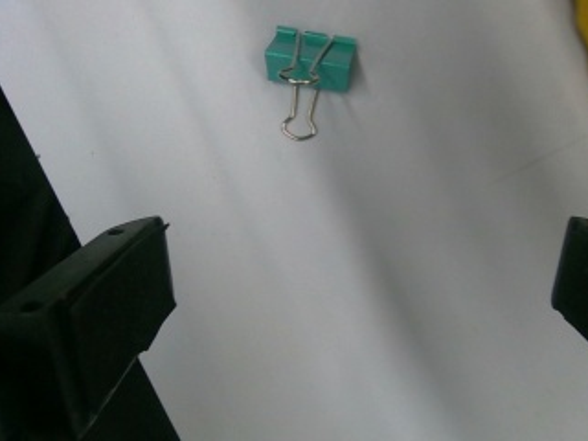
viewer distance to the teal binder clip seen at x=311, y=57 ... 7.6 inches
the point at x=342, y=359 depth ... 8.5 inches
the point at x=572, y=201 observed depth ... 7.8 inches
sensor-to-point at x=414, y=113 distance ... 8.1 inches
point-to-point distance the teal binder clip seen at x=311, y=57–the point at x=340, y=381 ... 6.7 inches
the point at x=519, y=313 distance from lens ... 8.0 inches
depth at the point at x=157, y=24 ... 8.6 inches
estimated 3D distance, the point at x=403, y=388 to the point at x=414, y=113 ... 5.9 inches
